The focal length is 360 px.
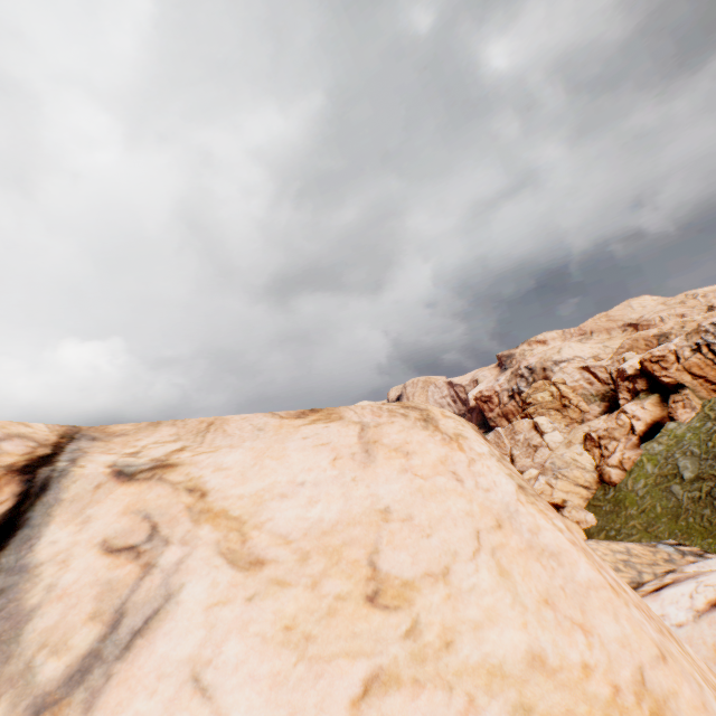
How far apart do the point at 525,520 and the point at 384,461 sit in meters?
2.20

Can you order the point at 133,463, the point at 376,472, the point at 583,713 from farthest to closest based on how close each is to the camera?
the point at 376,472 → the point at 133,463 → the point at 583,713

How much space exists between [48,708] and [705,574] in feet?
32.2

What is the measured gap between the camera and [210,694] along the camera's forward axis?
3002 mm

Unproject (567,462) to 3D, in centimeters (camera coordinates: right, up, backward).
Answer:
(2095, -1045, -3575)

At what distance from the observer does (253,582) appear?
12.3 feet

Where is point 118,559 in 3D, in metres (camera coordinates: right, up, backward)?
(-2.53, -2.13, -3.77)

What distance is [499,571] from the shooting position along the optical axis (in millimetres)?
4305

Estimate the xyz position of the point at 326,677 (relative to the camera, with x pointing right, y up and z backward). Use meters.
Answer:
(-0.29, -2.86, -3.20)

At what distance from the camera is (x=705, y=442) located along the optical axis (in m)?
28.2

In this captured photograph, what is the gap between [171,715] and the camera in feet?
9.43

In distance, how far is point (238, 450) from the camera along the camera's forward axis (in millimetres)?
5379

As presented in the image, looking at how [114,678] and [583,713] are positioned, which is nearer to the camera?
[114,678]

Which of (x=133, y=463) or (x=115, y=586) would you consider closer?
(x=115, y=586)

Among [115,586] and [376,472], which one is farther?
[376,472]

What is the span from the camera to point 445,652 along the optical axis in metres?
3.49

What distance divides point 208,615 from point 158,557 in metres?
0.87

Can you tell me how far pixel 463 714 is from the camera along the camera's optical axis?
313 cm

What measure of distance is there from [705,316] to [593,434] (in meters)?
17.7

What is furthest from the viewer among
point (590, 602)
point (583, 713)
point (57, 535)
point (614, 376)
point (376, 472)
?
point (614, 376)

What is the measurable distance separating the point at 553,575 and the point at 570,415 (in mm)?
46784

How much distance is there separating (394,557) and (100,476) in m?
3.66

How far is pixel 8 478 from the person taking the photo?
3.73 m
